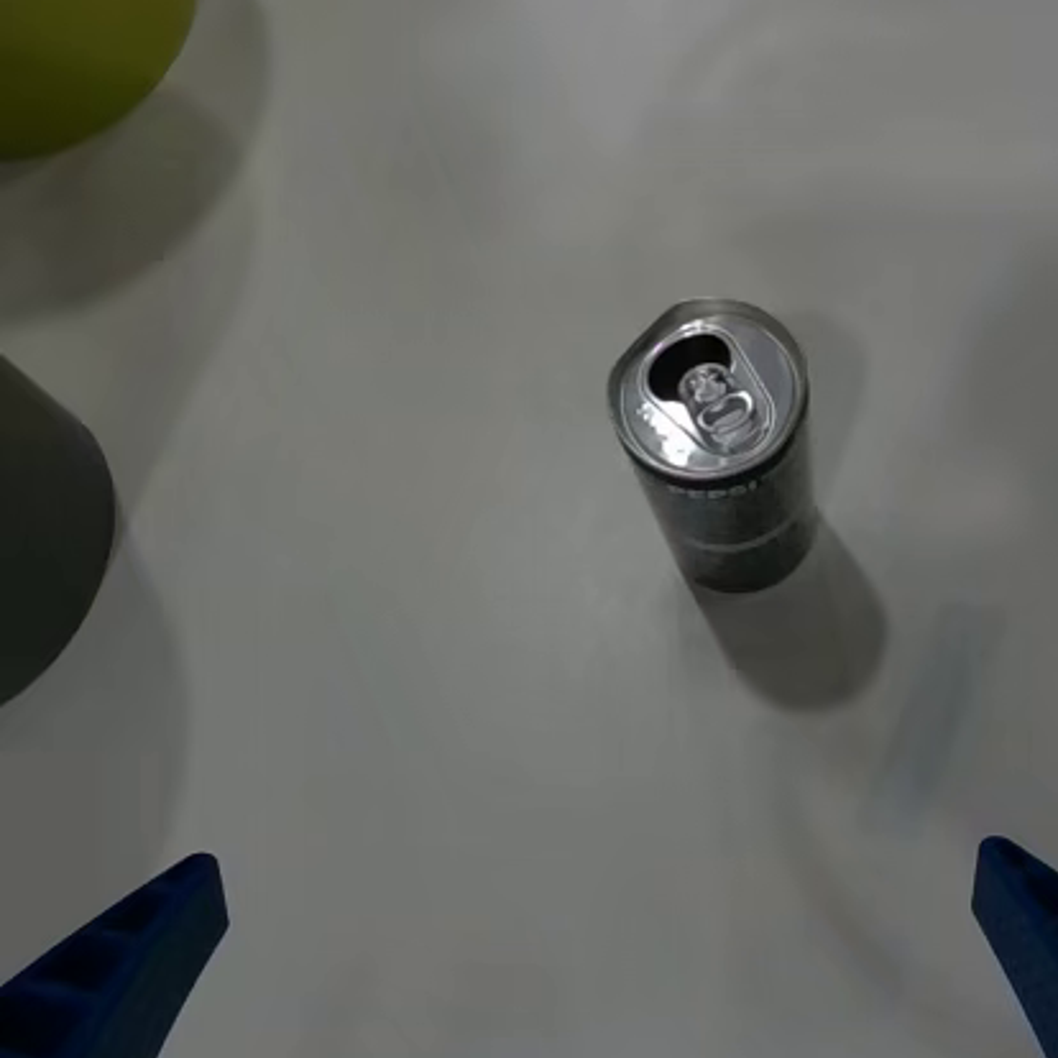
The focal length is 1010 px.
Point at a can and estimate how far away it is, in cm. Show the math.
Position in the image: (716, 420)
Opposite edges: (627, 450), (806, 441)
Apparent size = sqrt((806 - 627)^2 + (450 - 441)^2) = 179 px
True size ≈ 4.7 cm
Depth = focal length * true size / apparent size = 1010 * 4.7 / 179 = 26.5 cm
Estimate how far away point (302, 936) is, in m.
0.349
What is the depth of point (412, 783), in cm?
35.6
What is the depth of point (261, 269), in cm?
44.1
